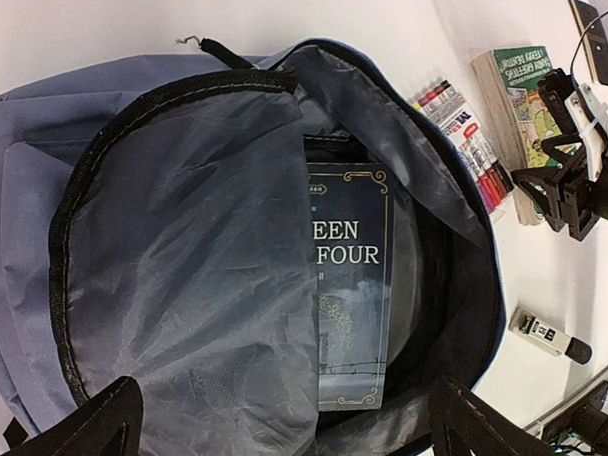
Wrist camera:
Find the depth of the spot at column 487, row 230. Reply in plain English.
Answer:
The camera sees the spot at column 487, row 230 at a depth of 20.6 cm.
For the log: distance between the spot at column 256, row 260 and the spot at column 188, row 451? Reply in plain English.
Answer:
From the spot at column 256, row 260 to the spot at column 188, row 451 it is 14.1 cm.
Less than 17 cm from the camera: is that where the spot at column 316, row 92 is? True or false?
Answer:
false
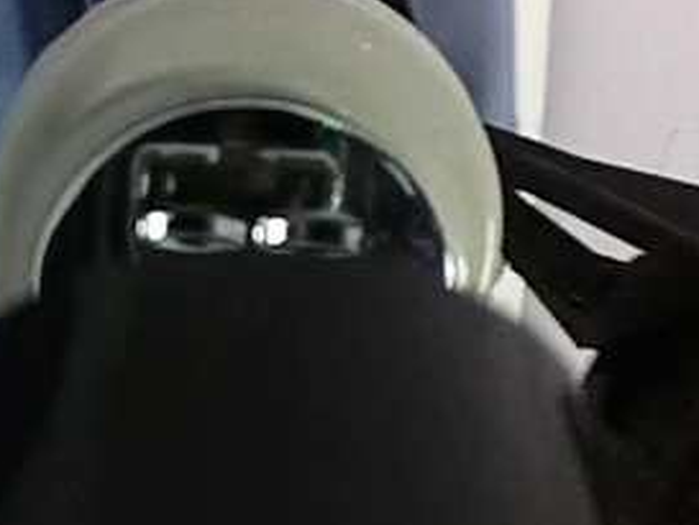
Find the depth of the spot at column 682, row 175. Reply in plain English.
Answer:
The camera sees the spot at column 682, row 175 at a depth of 73.7 cm.
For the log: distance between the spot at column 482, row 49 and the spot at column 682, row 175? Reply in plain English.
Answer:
From the spot at column 482, row 49 to the spot at column 682, row 175 it is 56.9 cm.
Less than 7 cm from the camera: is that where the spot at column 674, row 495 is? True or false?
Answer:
false
